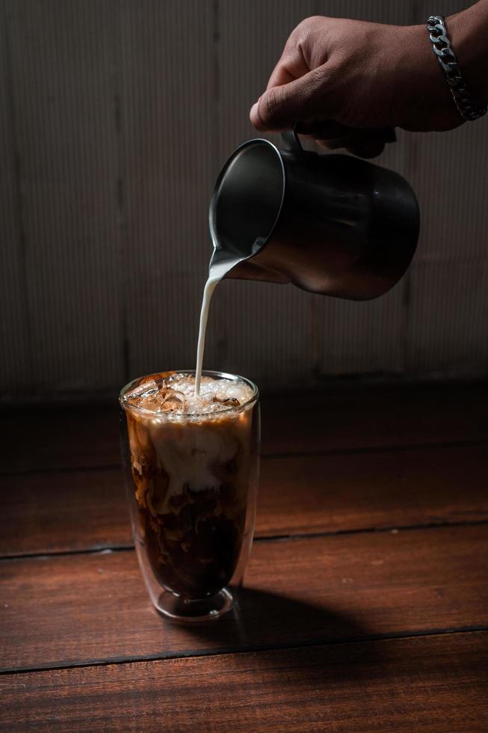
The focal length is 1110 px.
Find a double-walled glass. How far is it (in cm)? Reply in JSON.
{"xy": [191, 500], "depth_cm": 62.8}
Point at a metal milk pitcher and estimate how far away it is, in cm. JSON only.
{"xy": [313, 219], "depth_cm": 61.2}
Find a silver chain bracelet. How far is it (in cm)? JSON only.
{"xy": [452, 69], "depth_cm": 61.0}
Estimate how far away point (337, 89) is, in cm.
61.6
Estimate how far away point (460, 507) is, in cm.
76.6
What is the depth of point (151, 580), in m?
0.663
